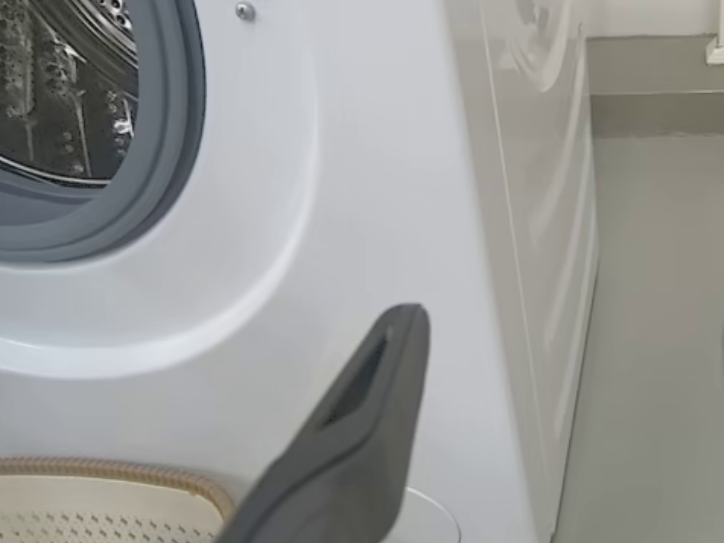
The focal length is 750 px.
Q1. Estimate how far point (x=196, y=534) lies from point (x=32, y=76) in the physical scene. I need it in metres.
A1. I get 0.41m.

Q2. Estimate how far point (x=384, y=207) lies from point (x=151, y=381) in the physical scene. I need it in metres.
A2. I get 0.22m.

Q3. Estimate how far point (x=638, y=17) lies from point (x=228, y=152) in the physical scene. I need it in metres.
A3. I get 0.91m.

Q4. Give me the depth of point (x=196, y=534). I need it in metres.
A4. Its depth is about 0.57m.

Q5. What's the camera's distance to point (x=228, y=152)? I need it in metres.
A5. Maybe 0.40m.

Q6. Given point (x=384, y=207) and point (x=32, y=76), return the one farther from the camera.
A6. The farther one is point (x=32, y=76).

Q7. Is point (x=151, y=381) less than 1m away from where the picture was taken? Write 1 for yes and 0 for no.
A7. 1

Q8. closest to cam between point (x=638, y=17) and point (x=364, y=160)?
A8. Point (x=364, y=160) is nearer the lens.

